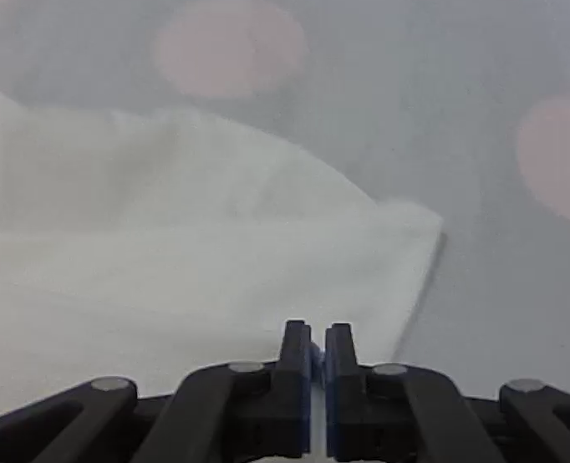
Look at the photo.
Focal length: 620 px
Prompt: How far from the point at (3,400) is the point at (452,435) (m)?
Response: approx. 0.187 meters

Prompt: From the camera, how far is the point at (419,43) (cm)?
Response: approx. 29.4 centimeters

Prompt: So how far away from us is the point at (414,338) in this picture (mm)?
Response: approx. 225 millimeters

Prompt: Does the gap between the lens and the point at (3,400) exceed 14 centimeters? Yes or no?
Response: yes

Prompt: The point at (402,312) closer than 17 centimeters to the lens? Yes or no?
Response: no

